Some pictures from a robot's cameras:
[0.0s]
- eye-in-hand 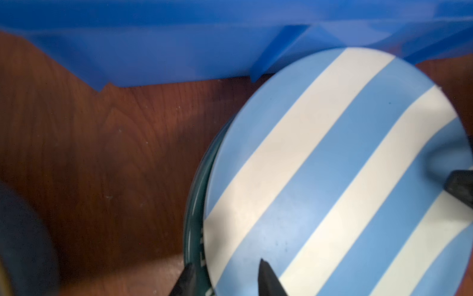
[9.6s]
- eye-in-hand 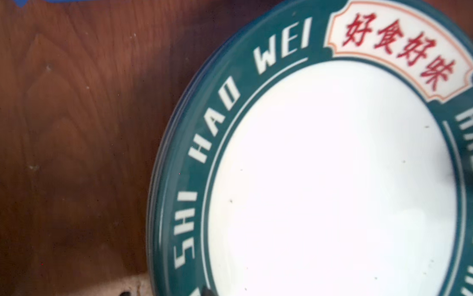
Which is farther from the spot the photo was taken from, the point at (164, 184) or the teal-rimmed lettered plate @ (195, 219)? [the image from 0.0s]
point at (164, 184)
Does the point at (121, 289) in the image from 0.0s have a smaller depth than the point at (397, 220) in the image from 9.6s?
Yes.
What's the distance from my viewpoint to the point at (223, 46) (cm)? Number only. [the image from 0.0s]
9.9
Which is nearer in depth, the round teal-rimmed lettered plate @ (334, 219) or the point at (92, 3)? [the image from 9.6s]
point at (92, 3)
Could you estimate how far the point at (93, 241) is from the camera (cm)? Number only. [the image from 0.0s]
12.3
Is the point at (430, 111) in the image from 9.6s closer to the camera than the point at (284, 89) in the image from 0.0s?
No.
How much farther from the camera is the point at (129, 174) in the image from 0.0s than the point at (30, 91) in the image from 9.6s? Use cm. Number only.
2.4
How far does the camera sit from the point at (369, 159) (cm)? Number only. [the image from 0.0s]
13.4
